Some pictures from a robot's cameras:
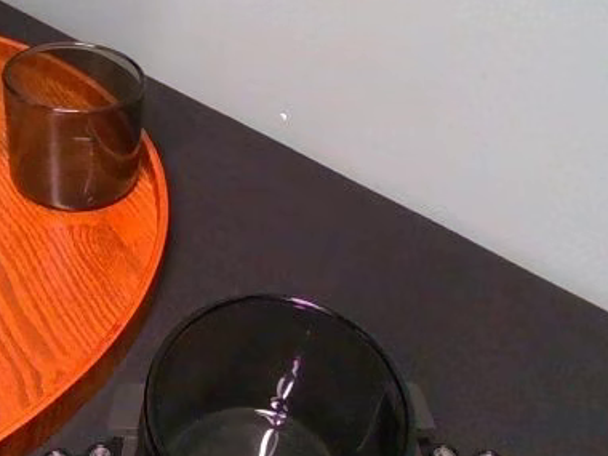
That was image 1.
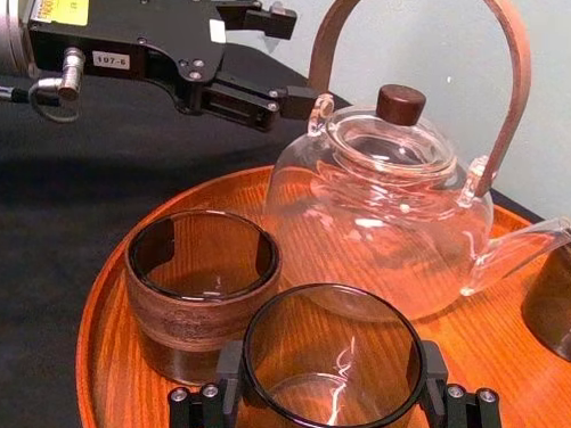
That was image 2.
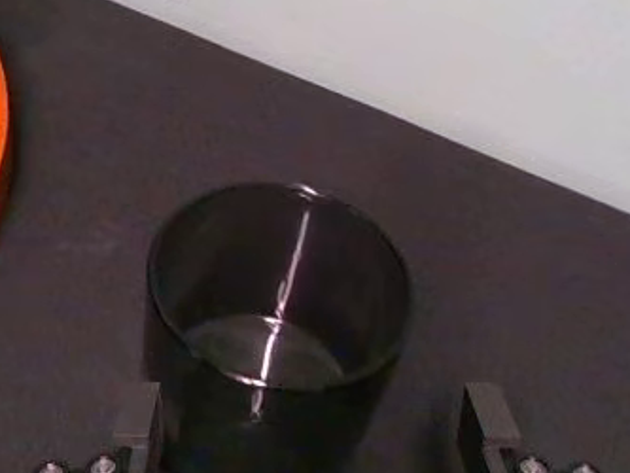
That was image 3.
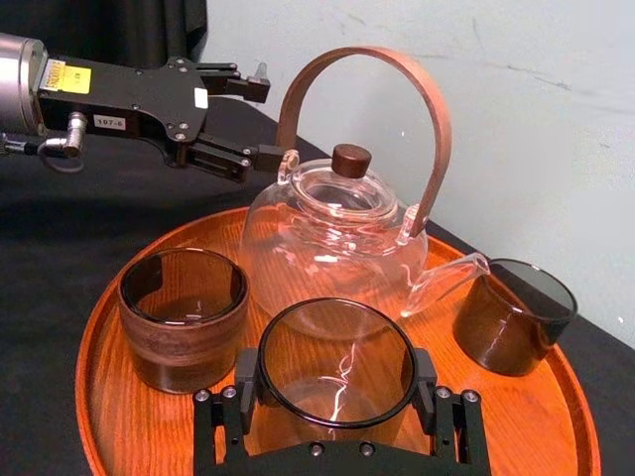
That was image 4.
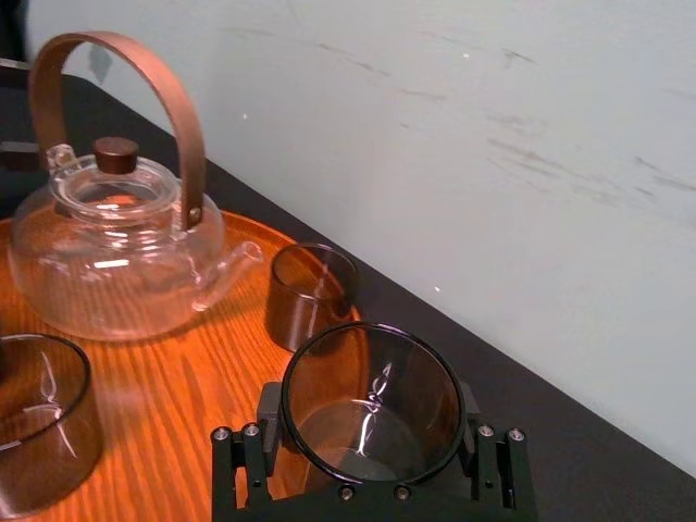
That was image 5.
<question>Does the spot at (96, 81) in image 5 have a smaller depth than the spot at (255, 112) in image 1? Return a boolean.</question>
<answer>false</answer>
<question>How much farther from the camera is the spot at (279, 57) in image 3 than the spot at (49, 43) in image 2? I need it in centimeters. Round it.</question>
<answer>12</answer>
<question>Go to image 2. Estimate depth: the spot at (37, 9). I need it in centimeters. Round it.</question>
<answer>23</answer>
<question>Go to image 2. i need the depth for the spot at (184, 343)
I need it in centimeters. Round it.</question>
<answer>19</answer>
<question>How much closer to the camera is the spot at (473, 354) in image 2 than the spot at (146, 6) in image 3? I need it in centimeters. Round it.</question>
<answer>12</answer>
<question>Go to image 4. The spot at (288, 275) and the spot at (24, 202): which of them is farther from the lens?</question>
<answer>spot at (24, 202)</answer>
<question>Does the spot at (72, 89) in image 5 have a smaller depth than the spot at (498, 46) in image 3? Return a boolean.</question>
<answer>false</answer>
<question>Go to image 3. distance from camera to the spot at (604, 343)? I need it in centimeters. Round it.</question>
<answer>27</answer>
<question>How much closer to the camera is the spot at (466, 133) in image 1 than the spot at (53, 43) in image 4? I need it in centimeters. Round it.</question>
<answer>43</answer>
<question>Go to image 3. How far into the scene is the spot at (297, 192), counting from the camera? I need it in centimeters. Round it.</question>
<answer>22</answer>
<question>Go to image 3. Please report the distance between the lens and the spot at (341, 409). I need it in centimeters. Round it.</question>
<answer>18</answer>
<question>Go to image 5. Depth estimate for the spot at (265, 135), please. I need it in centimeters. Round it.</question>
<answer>50</answer>
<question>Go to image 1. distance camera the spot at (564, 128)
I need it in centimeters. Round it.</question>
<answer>33</answer>
